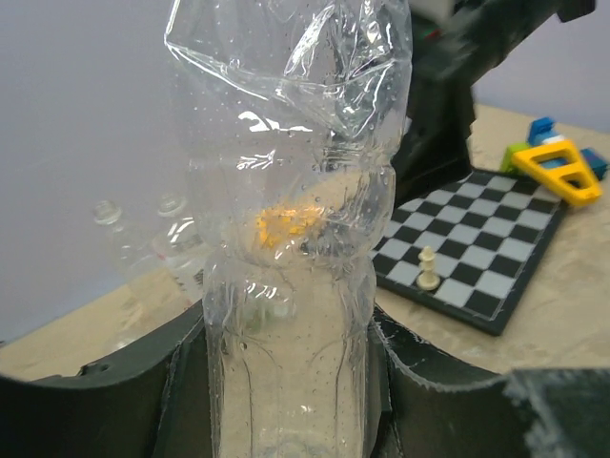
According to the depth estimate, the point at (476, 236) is 0.531 m from the camera.
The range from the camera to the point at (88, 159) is 0.583 m.
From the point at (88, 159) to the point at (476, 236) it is 0.604 m.
